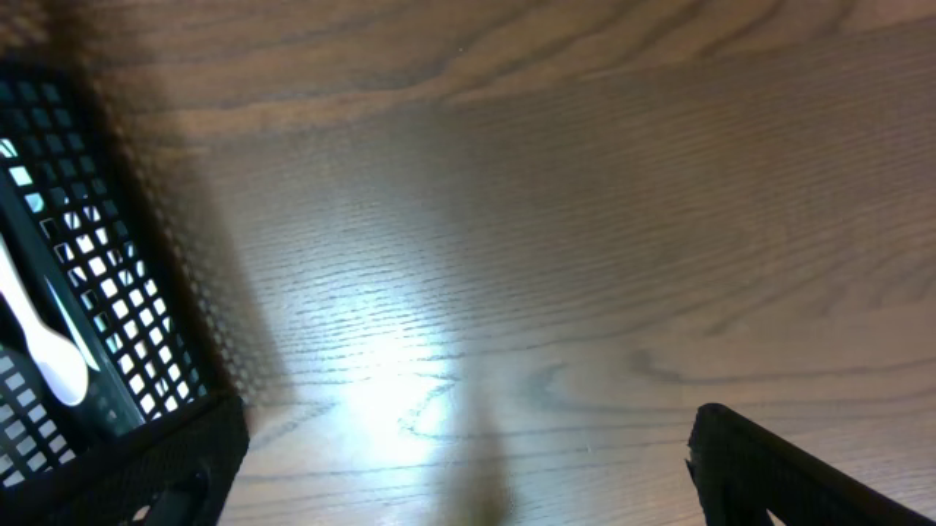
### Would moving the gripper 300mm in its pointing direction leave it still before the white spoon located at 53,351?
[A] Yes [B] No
[B]

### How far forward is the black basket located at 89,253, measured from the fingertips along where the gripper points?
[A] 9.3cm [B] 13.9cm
[B]

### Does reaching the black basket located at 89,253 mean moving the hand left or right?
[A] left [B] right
[A]

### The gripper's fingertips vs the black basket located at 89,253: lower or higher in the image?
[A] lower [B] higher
[A]

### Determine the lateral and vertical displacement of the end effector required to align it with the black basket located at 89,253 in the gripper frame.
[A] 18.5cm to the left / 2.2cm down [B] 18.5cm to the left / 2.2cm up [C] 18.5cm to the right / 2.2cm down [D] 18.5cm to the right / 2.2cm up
[A]

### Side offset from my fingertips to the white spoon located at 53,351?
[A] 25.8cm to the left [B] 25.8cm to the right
[A]

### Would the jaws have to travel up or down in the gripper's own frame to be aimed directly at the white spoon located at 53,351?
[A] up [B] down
[B]

